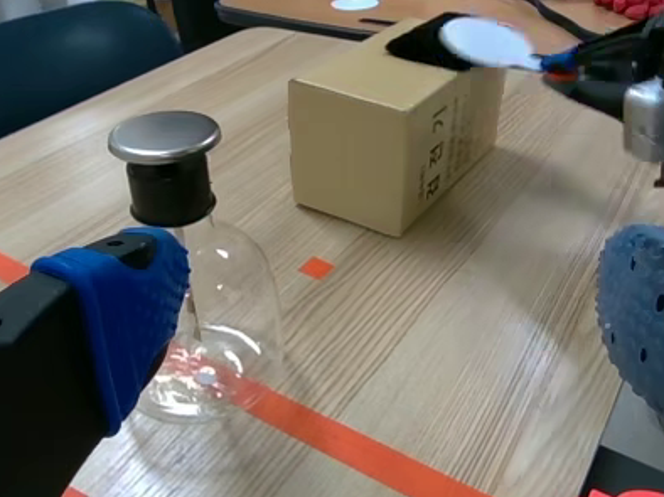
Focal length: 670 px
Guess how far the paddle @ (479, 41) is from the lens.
497 mm
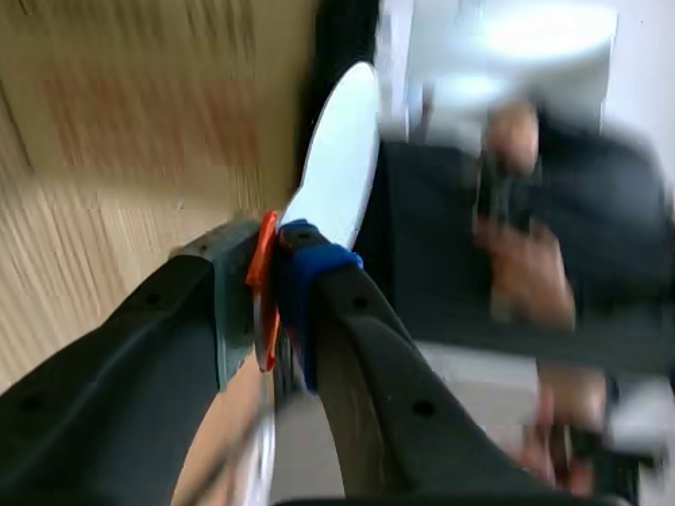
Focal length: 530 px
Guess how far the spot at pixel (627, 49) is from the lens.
2394 mm
